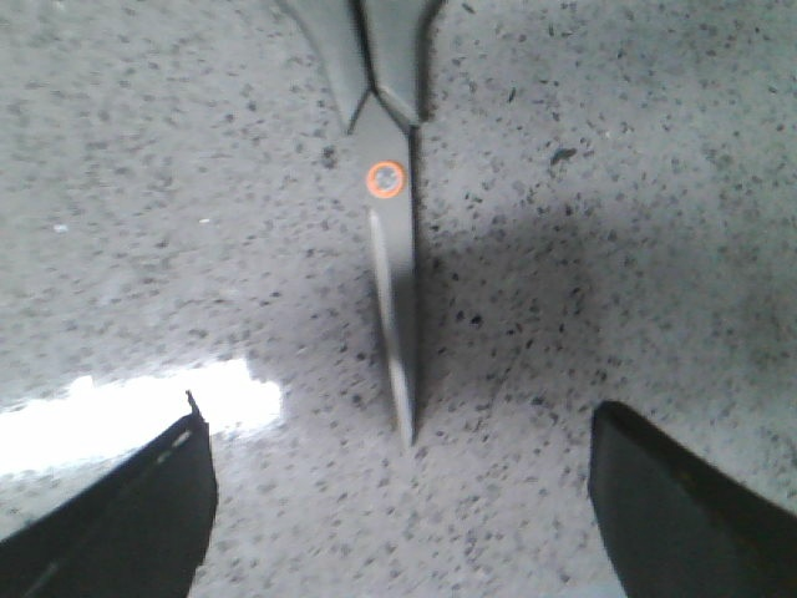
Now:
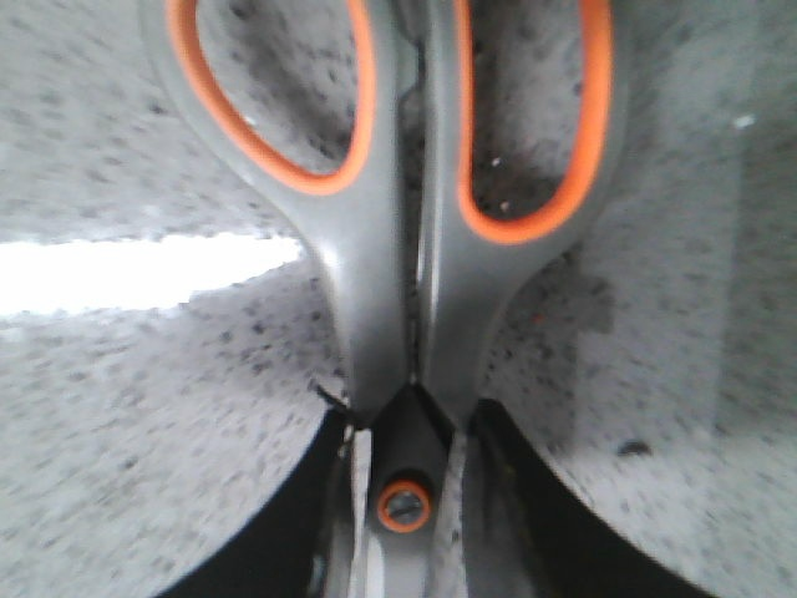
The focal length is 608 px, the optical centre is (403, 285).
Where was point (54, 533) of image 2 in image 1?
[111, 314]
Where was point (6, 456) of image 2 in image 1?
[68, 248]
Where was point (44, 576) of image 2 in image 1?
[105, 357]
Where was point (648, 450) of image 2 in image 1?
[573, 154]
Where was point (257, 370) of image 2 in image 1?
[253, 141]
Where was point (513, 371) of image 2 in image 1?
[451, 107]
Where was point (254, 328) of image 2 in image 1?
[246, 106]
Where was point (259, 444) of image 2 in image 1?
[265, 204]
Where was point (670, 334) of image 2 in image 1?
[564, 53]
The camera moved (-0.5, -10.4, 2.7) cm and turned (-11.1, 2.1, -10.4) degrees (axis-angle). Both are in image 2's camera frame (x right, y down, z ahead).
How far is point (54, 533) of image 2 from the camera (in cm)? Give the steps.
Match in image 1: (111, 314)
Lens distortion: small
Corrected for the turn = (111, 314) rotated by (11.1, -2.1, 10.4) degrees = (88, 138)
Disparity in y = 138 − 533 = -395 px
Pixels from centre = 138 − 285 = -147 px
Depth = (focal length × move down − pixels from centre × move ahead) ÷ disparity = (608 × (-10.4) − (-147) × 2.7) ÷ (-395) = (-6323.2 − (-396.9)) ÷ (-395) = -5926.3 ÷ (-395) = 15.0 cm
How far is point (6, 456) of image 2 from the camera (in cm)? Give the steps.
Match in image 1: (68, 248)
Lens distortion: small
Corrected for the turn = (68, 248) rotated by (11.1, -2.1, 10.4) degrees = (48, 58)
Disparity in y = 58 − 456 = -398 px
Pixels from centre = 58 − 285 = -227 px
Depth = (focal length × move down − pixels from centre × move ahead) ÷ disparity = (608 × (-10.4) − (-227) × 2.7) ÷ (-398) = (-6323.2 − (-612.9)) ÷ (-398) = -5710.3 ÷ (-398) = 14.3 cm
